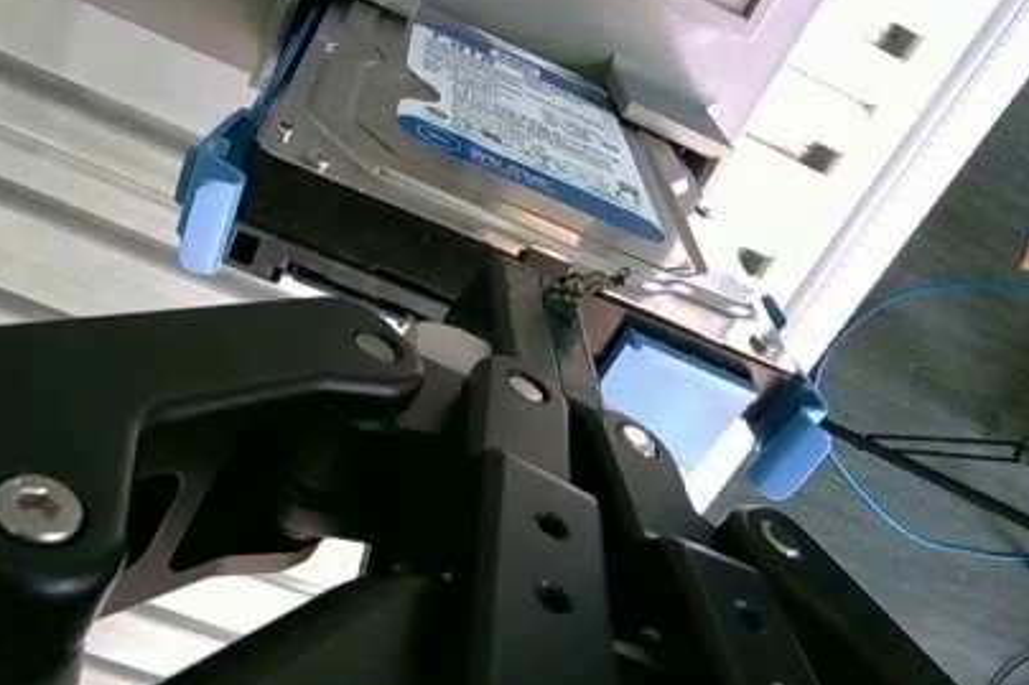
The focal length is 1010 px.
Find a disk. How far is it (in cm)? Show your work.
Pixel: (492, 123)
Endpoints: (302, 64), (678, 214)
Size in pixels = √((678 - 302)² + (214 - 64)²) = 405 px
True size ≈ 8.5 cm
Depth = focal length × true size / size in pixels = 1010 × 8.5 / 405 = 21.2 cm
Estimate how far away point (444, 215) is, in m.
0.17
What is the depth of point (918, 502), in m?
1.41
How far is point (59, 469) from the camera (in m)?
0.08
